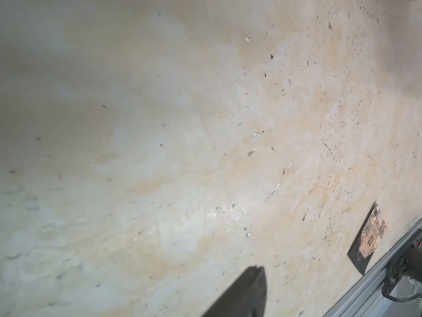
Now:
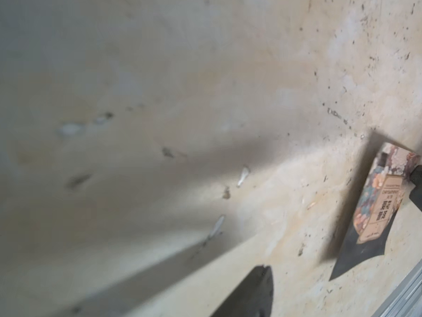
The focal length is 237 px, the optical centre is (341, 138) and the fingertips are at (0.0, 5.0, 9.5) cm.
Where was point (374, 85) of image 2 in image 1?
[343, 134]
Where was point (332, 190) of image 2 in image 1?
[321, 186]
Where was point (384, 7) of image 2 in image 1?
[348, 101]
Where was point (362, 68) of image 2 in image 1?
[338, 126]
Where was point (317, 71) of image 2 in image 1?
[321, 125]
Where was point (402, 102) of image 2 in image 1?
[355, 145]
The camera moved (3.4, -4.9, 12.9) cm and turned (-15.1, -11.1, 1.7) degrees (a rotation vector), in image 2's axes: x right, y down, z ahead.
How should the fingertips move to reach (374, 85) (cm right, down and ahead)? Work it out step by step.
Match in image 1: (343, 134)
Lens distortion: small, but non-square pixels can throw off triangulation
Depth by eye ~ 13.0 cm
Right of the camera ~ 1.8 cm
Down from the camera ~ -2.7 cm
From the fingertips = (right, down, depth) - fingertips = (1.8, -2.7, 13.0) - (0.0, 5.0, 9.5) = (1.8, -7.7, 3.5) cm
If I closed now, would that point be between the fingertips? no
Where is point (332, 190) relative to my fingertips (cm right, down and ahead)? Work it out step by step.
Match in image 1: (321, 186)
Lens distortion: small
Corrected for the turn = (321, 186) rotated by (15.1, 11.1, -1.7) degrees = (368, 123)
Disparity in y = 123 - 190 = -67 px
Pixels from centre = 123 - 138 = -15 px
Depth = (focal length * move down - pixels from centre * move ahead) / disparity = (237 * (-4.9) - (-15) * 12.9) / (-67) = (-1161.3 - (-193.5)) / (-67) = -967.8 / (-67) = 14.4 cm
Right of the camera ~ -0.6 cm
Down from the camera ~ 3.0 cm
From the fingertips = (right, down, depth) - fingertips = (-0.6, 3.0, 14.4) - (0.0, 5.0, 9.5) = (-0.6, -2.0, 4.9) cm
If I closed now, would that point be between the fingertips? no
